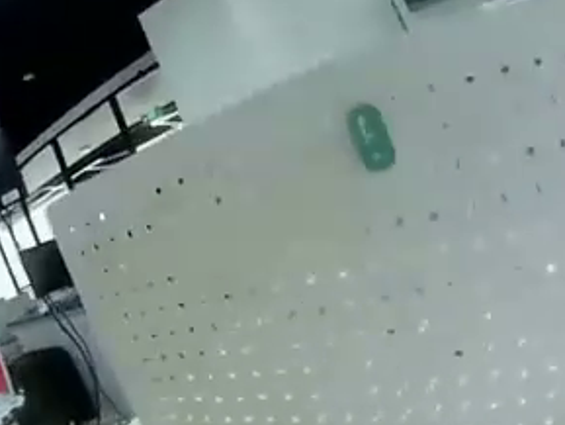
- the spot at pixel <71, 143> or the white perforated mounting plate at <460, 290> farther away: spot at pixel <71, 143>
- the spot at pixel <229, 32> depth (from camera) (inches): 107
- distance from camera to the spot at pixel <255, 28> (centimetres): 272
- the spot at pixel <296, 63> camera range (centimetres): 277
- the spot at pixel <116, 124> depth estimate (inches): 160
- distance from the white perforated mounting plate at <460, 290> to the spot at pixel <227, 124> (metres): 0.21
